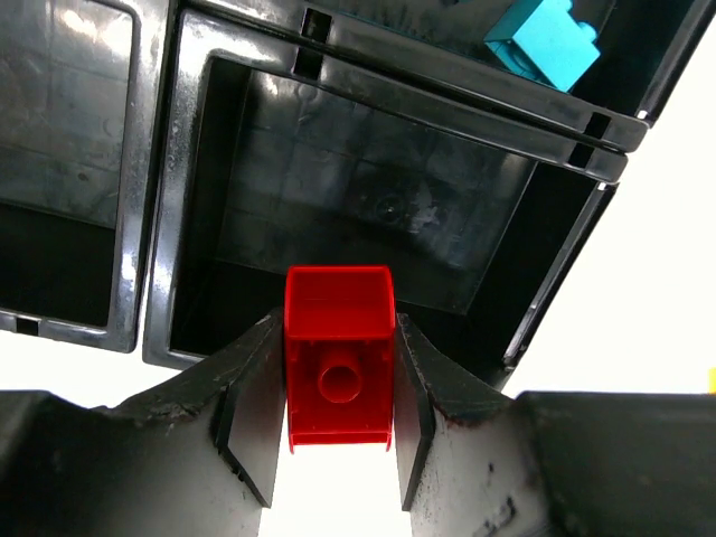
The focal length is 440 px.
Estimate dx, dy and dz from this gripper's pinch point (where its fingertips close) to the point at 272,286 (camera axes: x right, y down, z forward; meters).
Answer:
(-0.037, -0.009, 0.070)

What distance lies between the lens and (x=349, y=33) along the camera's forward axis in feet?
0.385

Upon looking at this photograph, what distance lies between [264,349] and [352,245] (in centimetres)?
12.7

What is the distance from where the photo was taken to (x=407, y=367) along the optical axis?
9.7 centimetres

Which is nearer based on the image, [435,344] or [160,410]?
[160,410]

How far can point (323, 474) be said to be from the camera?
31.1 cm

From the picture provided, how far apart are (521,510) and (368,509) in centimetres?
33.1

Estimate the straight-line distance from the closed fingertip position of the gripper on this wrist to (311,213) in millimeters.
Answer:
86

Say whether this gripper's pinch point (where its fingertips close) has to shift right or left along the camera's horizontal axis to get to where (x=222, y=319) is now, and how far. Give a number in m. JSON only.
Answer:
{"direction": "left", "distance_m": 0.050}

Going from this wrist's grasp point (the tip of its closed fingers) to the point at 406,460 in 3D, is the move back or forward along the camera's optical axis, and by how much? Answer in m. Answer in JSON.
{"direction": "back", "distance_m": 0.049}

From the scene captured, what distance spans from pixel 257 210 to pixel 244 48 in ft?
0.349

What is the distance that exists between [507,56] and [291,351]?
0.149 m

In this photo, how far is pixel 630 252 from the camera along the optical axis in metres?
0.248

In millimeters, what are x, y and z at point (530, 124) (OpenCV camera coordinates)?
(53, -45, 133)

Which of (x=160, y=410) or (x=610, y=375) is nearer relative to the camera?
(x=160, y=410)

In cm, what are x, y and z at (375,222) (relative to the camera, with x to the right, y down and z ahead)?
(0.9, -2.6, 22.5)

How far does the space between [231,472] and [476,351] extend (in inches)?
6.64

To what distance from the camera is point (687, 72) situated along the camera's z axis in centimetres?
20.6

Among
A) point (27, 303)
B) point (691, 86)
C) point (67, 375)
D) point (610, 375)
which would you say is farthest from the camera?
point (610, 375)

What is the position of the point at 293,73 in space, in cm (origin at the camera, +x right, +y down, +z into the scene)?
(-1.8, -5.5, 12.1)

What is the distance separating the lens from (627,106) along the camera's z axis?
6.82 inches

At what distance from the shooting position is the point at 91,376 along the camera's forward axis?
258 millimetres

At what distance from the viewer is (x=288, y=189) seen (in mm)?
213

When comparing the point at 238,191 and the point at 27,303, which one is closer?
the point at 27,303

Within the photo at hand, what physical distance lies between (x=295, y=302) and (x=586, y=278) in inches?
7.43

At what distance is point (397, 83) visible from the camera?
0.408 feet

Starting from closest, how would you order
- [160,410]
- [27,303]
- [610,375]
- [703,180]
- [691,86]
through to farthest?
1. [160,410]
2. [27,303]
3. [691,86]
4. [703,180]
5. [610,375]
